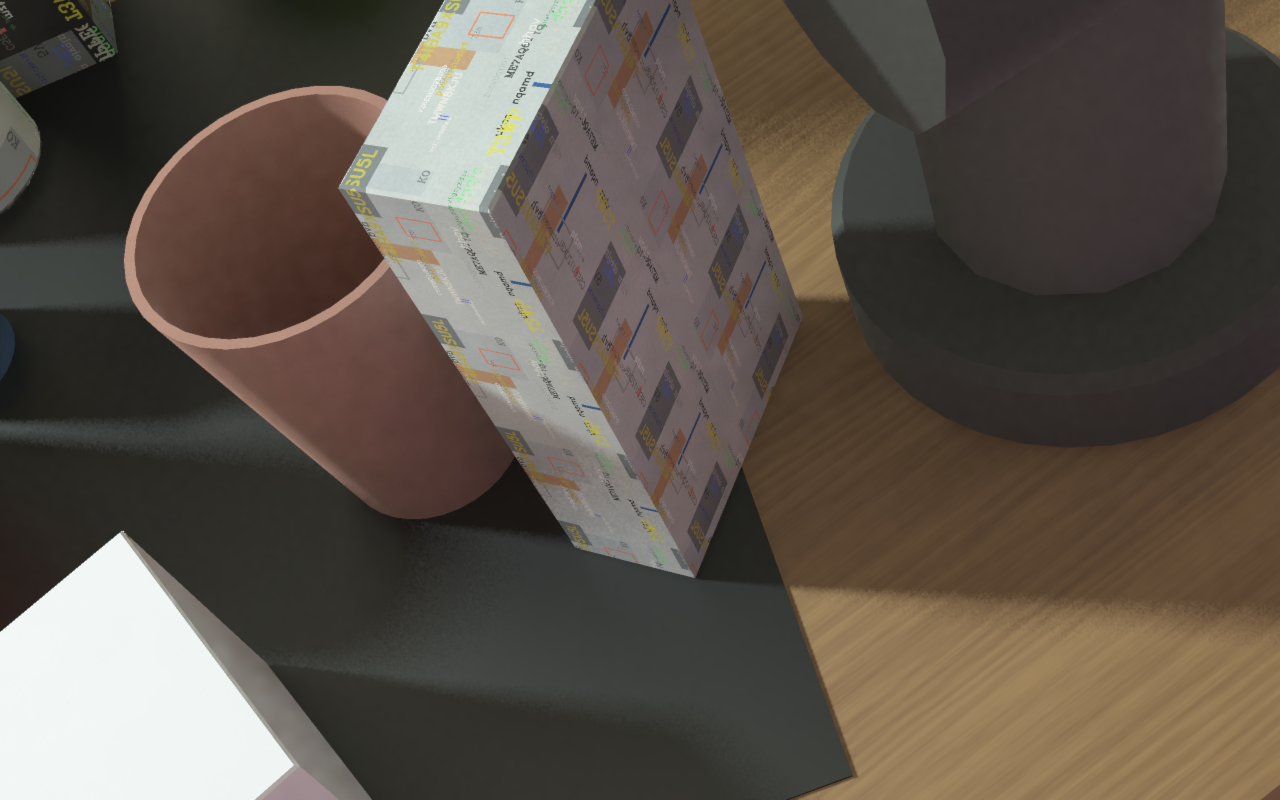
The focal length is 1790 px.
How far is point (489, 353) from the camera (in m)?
0.43
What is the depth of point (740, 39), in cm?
61.2
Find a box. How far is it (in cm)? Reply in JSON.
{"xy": [587, 256], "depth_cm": 40.9}
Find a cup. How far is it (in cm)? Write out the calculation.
Location: (282, 263)
Edges: (228, 114), (369, 505)
Span in pixels = √((369 − 228)² + (505 − 114)²) = 416 px
Real span ≈ 12.3 cm
Distance = focal length × real span / span in pixels = 1790 × 12.3 / 416 = 52.9 cm
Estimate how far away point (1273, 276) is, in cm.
46.4
